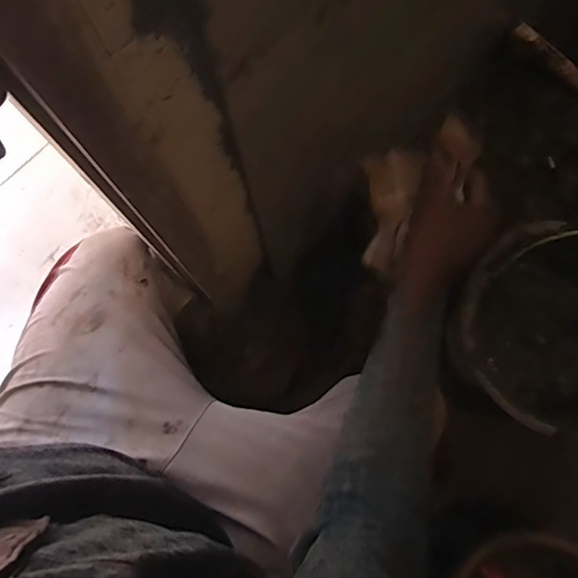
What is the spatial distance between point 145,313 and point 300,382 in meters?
0.316

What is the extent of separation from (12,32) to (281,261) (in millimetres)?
691

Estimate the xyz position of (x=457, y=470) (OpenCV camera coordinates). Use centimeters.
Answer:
(23.6, 25.4, 71.8)

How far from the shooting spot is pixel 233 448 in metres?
0.588

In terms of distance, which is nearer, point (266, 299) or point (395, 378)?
point (395, 378)

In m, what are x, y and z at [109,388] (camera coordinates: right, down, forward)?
(-0.210, 0.116, 0.603)

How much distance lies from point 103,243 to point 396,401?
1.475 feet

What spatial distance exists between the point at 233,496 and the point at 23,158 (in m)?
0.694

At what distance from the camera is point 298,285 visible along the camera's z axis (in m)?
0.915

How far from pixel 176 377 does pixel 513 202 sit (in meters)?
0.724

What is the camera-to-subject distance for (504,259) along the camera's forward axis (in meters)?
0.639

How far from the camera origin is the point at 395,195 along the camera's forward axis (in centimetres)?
51.2

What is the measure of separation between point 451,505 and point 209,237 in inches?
19.07

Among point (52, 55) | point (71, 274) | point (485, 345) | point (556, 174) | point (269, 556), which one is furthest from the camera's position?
point (556, 174)

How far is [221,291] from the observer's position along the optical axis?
73.4 centimetres

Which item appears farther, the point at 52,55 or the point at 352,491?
the point at 352,491

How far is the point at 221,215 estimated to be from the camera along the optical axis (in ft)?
1.874

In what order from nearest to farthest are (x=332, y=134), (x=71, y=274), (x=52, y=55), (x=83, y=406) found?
1. (x=52, y=55)
2. (x=83, y=406)
3. (x=71, y=274)
4. (x=332, y=134)

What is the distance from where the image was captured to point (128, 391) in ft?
1.982

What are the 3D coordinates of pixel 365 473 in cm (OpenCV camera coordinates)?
(6.5, 15.7, 44.1)

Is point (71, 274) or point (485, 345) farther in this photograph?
point (485, 345)

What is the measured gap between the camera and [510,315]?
0.768 metres

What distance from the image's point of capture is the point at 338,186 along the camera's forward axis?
883mm
